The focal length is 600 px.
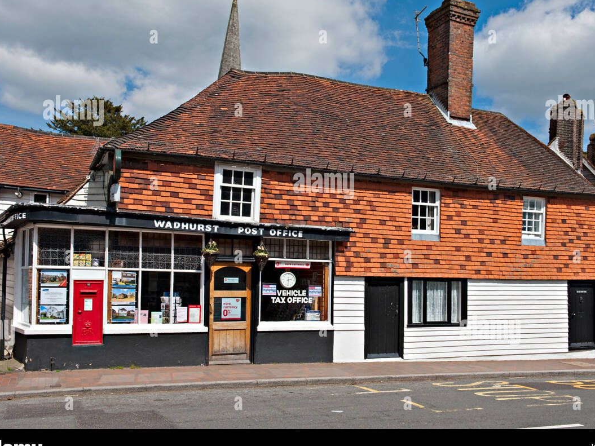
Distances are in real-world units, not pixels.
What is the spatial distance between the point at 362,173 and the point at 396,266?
274 centimetres

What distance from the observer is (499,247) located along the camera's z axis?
17844 mm

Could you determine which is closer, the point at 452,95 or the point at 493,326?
the point at 493,326

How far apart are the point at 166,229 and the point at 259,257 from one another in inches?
90.2

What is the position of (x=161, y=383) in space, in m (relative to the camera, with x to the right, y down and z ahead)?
(-2.57, 3.04, 11.50)

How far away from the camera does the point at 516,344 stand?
18.0m

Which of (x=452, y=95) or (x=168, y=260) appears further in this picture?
(x=452, y=95)

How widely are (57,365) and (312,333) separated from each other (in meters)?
5.95

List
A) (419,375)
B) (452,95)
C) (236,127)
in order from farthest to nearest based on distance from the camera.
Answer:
(452,95)
(236,127)
(419,375)

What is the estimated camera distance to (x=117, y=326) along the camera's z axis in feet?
44.0

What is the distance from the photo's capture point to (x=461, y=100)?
2094 cm

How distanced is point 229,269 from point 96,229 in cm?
324

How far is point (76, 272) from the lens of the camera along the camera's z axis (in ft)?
43.1

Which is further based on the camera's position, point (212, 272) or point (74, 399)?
point (212, 272)

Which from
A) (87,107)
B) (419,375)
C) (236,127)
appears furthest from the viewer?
(87,107)

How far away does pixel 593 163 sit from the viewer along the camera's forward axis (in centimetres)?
3689

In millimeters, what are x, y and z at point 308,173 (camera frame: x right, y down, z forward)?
(288, -1318, 15791)

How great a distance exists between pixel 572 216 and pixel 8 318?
17052mm

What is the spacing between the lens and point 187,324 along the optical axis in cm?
1410

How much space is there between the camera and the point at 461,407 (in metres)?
10.1

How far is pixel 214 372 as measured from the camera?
1316 centimetres

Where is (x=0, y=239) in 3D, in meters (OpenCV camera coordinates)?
(-10.62, 0.60, 21.88)

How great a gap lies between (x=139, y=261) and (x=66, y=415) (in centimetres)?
507
